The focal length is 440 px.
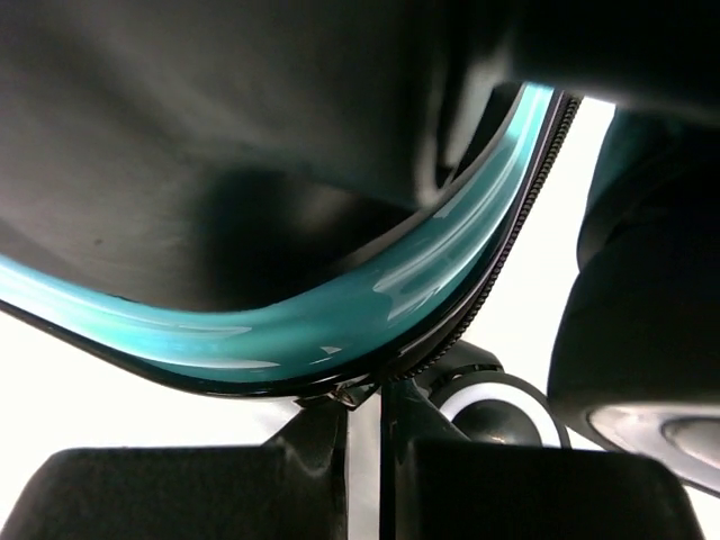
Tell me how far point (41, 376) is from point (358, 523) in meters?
0.16

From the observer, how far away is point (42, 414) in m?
0.20

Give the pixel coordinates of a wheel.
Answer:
(495, 406)

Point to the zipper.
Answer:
[506,249]

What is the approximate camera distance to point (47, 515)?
31 mm

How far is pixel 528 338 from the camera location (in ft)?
0.68

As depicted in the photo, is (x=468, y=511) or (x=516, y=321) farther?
(x=516, y=321)

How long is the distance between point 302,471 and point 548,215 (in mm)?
208

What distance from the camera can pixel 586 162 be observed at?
0.23m

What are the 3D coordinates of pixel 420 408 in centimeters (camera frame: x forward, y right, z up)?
(8.3, 1.0, -2.6)

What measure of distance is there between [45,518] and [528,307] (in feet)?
0.67

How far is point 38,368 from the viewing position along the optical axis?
211 mm

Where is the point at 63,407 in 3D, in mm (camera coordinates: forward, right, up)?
(205, -142, -63)

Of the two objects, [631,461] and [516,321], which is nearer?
[631,461]

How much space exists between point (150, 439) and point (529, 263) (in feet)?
0.68

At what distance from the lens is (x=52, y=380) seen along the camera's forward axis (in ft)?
0.69

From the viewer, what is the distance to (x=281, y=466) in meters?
0.04

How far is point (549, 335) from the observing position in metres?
0.21

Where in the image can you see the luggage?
(339,326)
